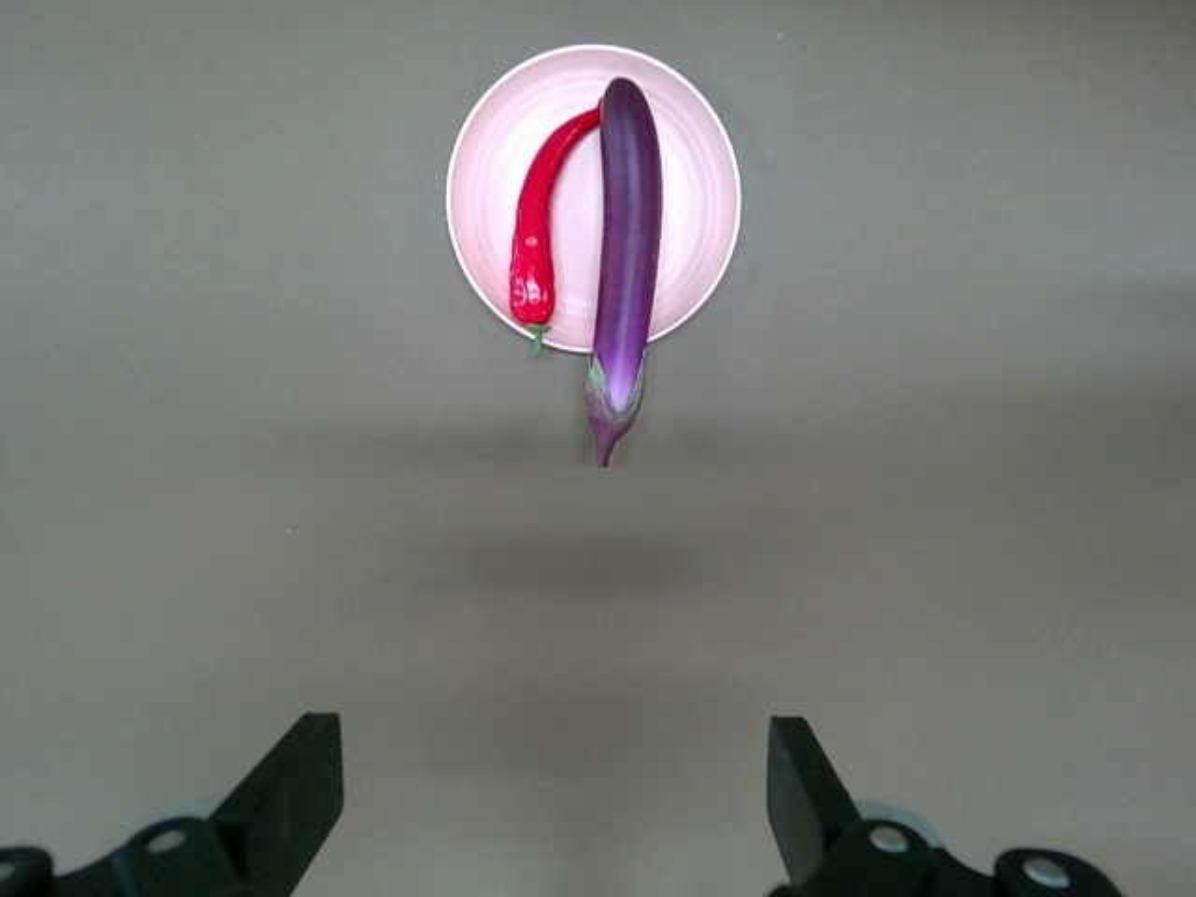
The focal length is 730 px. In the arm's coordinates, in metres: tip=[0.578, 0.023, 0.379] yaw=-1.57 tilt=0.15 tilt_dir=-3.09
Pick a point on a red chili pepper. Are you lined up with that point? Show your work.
Red chili pepper: at (533, 281)
Spot straight below the gripper: (585, 417)
Gap right in the picture ≈ -0.032 m
Gap up in the picture ≈ 0.099 m
Picture right, in the arm's axes = (cos(yaw), sin(yaw)) = (cos(-1.57), sin(-1.57)) = (0.001, -1.000)
Picture up, in the arm's axes = (-sin(yaw), cos(yaw)) = (1.000, 0.001)
Move = gap right · picture right + gap up · picture up = -0.032 · (0.001, -1.000) + 0.099 · (1.000, 0.001) = (0.099, 0.032) m
New position = tip + move = (0.578, 0.023) + (0.099, 0.032) = (0.677, 0.055) m
Distance to move = √(0.099² + 0.032²) = 0.104 m
Lined up (within 0.02 m)? 0.104 ≥ 0.02, so no
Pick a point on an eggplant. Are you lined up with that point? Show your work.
Eggplant: at (632, 182)
Spot straight below the gripper: (585, 417)
Gap right in the picture ≈ 0.033 m
Gap up in the picture ≈ 0.157 m
Picture right, in the arm's axes = (cos(yaw), sin(yaw)) = (cos(-1.57), sin(-1.57)) = (0.001, -1.000)
Picture up, in the arm's axes = (-sin(yaw), cos(yaw)) = (1.000, 0.001)
Move = gap right · picture right + gap up · picture up = 0.033 · (0.001, -1.000) + 0.157 · (1.000, 0.001) = (0.157, -0.033) m
New position = tip + move = (0.578, 0.023) + (0.157, -0.033) = (0.735, -0.010) m
Distance to move = √(0.157² + (-0.033)²) = 0.160 m
Lined up (within 0.02 m)? 0.160 ≥ 0.02, so no
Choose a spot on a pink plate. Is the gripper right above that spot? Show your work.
Pink plate: at (563, 83)
Spot straight below the gripper: (585, 417)
Gap right in the picture ≈ -0.010 m
Gap up in the picture ≈ 0.228 m
Picture right, in the arm's axes = (cos(yaw), sin(yaw)) = (cos(-1.57), sin(-1.57)) = (0.001, -1.000)
Picture up, in the arm's axes = (-sin(yaw), cos(yaw)) = (1.000, 0.001)
Move = gap right · picture right + gap up · picture up = -0.010 · (0.001, -1.000) + 0.228 · (1.000, 0.001) = (0.228, 0.010) m
New position = tip + move = (0.578, 0.023) + (0.228, 0.010) = (0.806, 0.033) m
Distance to move = √(0.228² + 0.010²) = 0.228 m
Lined up (within 0.02 m)? 0.228 ≥ 0.02, so no
